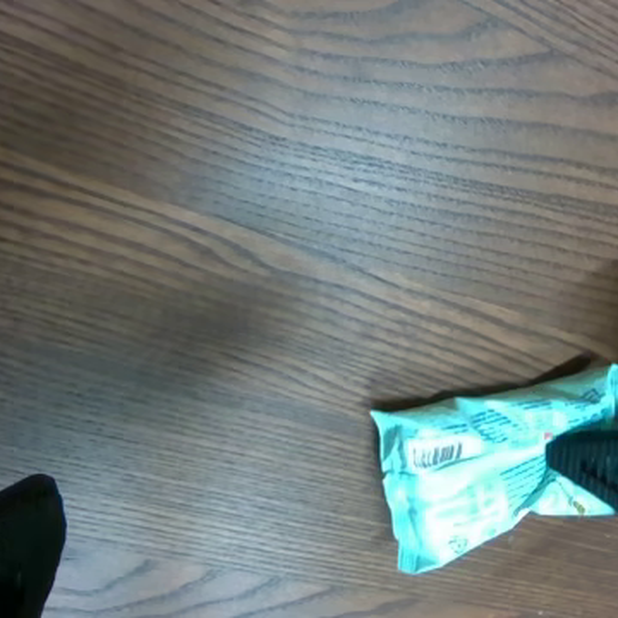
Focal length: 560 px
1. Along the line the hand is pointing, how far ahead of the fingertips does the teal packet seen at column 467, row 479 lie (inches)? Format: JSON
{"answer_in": 5.6}
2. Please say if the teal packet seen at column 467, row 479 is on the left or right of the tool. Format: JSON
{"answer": "right"}
